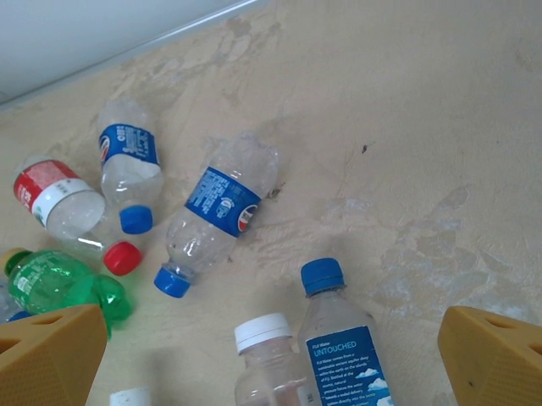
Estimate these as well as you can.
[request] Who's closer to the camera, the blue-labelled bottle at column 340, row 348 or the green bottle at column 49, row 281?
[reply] the blue-labelled bottle
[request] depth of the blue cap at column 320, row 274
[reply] 9.5 inches
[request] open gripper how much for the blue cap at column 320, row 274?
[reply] 1.2 inches
